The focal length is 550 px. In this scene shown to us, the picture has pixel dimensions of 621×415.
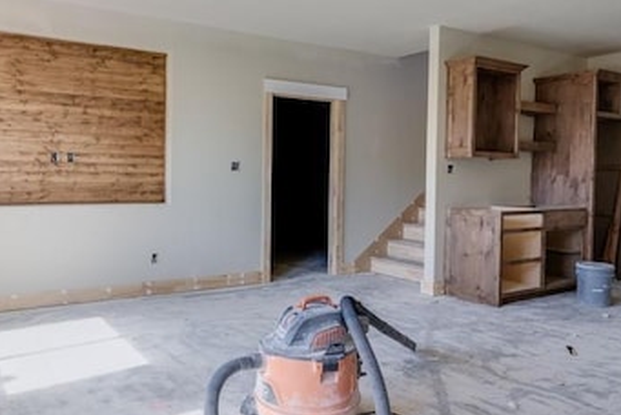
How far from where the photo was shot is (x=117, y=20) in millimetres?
4834

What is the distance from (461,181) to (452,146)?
1.49ft

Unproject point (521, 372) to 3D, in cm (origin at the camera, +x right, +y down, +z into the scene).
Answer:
(127, 100, 351)

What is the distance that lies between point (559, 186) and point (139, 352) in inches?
192

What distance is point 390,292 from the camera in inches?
224

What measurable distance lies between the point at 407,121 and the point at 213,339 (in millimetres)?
4178

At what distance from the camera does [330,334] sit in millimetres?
2302

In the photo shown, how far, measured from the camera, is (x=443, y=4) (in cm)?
477

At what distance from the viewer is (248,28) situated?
5.44 metres

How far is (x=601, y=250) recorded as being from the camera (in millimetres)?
6691

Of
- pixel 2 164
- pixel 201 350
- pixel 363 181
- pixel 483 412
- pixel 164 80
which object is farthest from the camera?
pixel 363 181

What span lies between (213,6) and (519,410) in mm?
3813

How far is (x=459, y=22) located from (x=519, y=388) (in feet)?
11.5

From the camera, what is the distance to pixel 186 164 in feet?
17.6

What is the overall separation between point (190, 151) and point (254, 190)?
0.83 metres

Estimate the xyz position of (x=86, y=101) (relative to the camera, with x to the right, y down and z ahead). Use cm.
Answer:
(-203, -96, 477)

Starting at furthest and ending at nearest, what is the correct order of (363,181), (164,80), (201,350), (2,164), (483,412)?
(363,181), (164,80), (2,164), (201,350), (483,412)

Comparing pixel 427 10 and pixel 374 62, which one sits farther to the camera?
pixel 374 62

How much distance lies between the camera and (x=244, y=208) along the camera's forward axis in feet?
18.9

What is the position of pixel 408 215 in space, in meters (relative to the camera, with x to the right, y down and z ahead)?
(1.21, 0.10, 7.11)

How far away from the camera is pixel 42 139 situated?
4.57 m

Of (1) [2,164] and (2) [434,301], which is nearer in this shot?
(1) [2,164]
